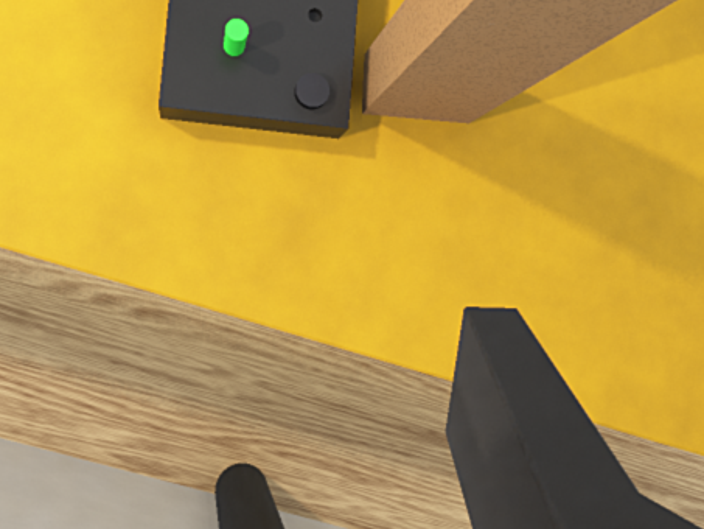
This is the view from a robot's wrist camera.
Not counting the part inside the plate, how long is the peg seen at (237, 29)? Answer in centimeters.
3

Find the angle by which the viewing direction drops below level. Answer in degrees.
76

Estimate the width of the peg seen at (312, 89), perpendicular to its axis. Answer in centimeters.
2

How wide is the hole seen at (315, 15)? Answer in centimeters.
1

